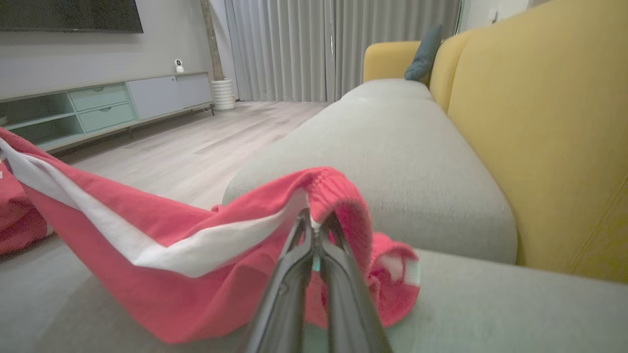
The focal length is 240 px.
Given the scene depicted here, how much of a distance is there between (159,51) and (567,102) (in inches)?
130.77

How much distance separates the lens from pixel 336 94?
11.447 ft

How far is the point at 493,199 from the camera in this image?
16.07 inches

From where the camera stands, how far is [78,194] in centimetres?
16.0

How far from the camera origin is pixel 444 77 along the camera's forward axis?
130.3 cm

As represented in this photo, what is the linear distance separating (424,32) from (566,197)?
11.004 ft

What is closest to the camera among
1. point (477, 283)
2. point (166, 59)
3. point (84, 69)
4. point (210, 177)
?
point (477, 283)

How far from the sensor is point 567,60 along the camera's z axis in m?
0.342

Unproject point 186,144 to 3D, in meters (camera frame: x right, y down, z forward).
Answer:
(-1.032, -0.416, 1.946)

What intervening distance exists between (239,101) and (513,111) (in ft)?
13.115

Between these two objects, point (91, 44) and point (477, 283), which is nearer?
point (477, 283)

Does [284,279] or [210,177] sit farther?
[210,177]

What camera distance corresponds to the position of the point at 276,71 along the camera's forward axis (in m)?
3.566

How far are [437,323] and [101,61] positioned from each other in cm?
297.3

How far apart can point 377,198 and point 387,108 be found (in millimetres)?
686

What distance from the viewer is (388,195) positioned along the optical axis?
41.9 centimetres

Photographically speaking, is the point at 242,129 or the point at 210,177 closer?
the point at 210,177

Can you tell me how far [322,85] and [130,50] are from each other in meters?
2.264

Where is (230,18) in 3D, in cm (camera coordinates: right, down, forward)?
(-119.4, -254.6, 339.6)

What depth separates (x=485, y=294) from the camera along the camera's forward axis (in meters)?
0.202

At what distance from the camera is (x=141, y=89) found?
6.765 ft

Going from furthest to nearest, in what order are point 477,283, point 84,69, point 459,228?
1. point 84,69
2. point 459,228
3. point 477,283

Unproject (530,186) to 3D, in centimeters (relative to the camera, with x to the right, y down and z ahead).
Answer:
(36.3, -1.6, 39.5)
